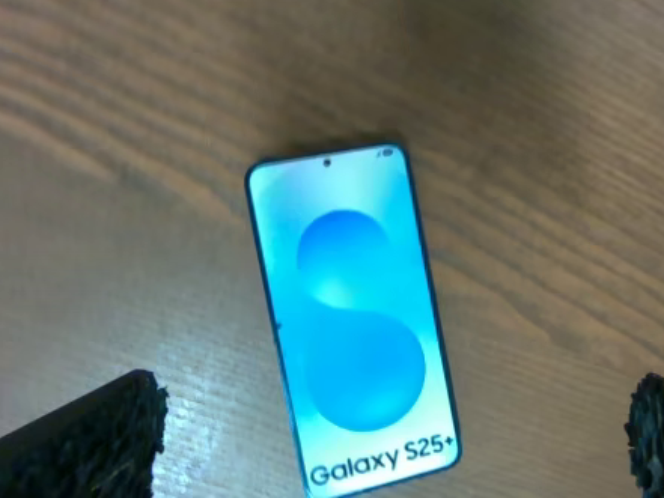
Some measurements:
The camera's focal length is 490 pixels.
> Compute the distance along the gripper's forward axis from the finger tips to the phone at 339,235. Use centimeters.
Still 13.0 centimeters.
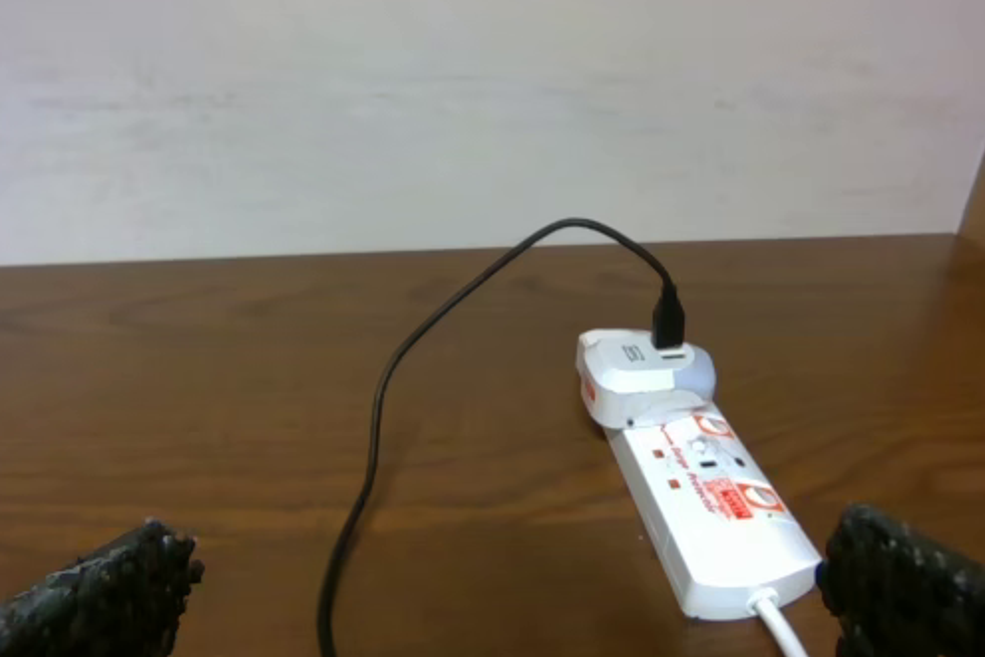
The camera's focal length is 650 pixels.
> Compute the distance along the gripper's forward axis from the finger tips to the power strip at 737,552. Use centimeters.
Still 14.4 centimeters.
